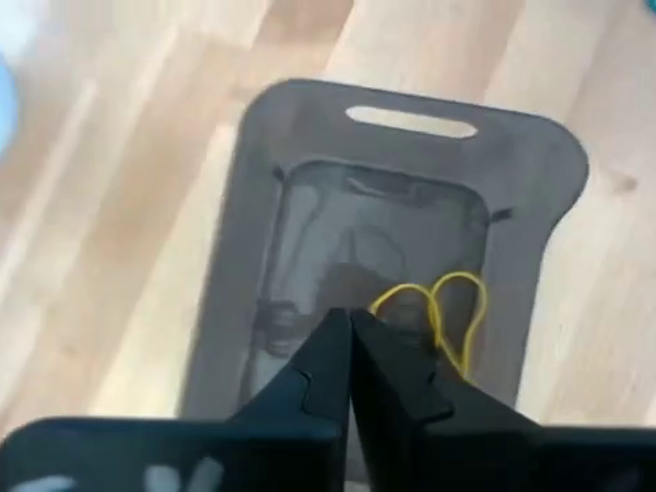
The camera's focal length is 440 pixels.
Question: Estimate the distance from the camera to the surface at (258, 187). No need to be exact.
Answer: approx. 255 mm

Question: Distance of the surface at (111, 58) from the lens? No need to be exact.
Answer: approx. 267 mm

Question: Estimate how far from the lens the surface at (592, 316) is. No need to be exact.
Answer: approx. 249 mm

